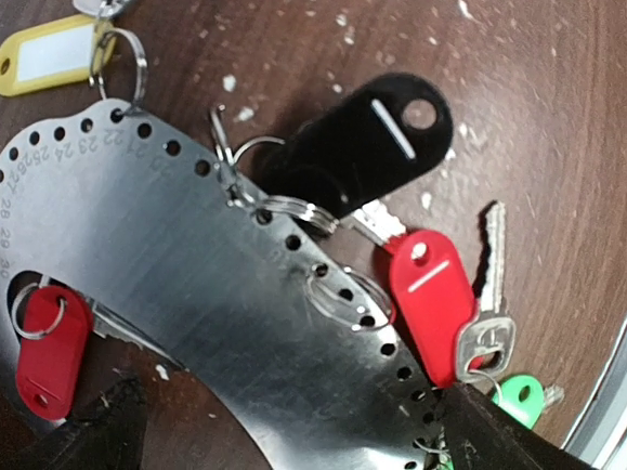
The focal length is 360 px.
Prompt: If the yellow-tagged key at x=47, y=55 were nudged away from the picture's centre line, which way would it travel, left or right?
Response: left

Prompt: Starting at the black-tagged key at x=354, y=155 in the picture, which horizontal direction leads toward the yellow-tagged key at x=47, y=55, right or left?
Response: left

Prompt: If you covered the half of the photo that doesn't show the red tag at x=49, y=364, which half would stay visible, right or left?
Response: left

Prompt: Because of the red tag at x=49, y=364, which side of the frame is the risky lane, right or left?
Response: left

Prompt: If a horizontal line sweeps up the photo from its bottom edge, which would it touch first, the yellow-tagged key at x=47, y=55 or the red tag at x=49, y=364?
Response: the red tag

